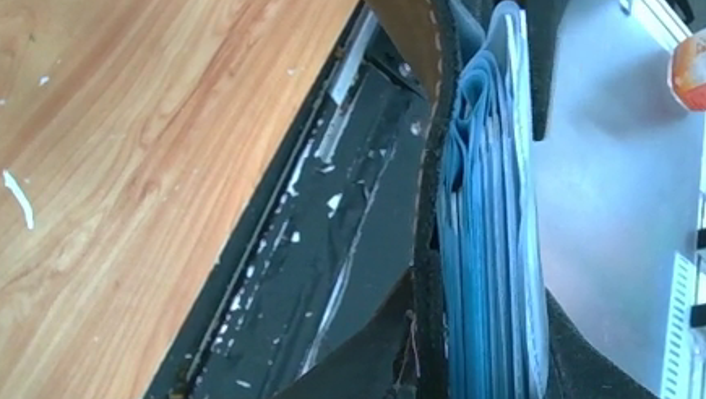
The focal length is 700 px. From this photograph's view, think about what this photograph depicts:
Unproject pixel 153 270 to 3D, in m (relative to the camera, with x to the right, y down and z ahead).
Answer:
(-0.115, 0.042, 0.446)

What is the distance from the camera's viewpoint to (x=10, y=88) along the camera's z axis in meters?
0.43

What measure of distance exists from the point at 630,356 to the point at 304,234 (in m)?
0.39

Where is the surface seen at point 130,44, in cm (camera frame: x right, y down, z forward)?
(-13.6, -9.8, 47.4)

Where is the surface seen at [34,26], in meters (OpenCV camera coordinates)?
(-0.180, -0.100, 0.445)

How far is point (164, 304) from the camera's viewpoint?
0.44 m

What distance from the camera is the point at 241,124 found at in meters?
0.50

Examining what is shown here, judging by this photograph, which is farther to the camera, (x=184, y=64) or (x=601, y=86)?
(x=601, y=86)

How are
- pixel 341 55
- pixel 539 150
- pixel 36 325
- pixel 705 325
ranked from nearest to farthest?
pixel 36 325 → pixel 341 55 → pixel 539 150 → pixel 705 325

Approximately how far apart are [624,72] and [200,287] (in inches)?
23.42

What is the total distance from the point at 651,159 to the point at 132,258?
0.62 m

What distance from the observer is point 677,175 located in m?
0.83

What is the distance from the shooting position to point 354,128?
21.99 inches

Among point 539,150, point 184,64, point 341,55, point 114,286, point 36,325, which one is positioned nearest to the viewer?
point 36,325

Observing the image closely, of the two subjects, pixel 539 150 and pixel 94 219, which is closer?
pixel 94 219

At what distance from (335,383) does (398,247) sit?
46.4 cm

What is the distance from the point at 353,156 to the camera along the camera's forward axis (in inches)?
21.65

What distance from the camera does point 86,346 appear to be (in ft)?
1.36

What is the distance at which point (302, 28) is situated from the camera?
21.82 inches

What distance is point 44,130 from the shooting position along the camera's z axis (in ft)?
1.42

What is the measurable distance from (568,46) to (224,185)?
45.4 cm
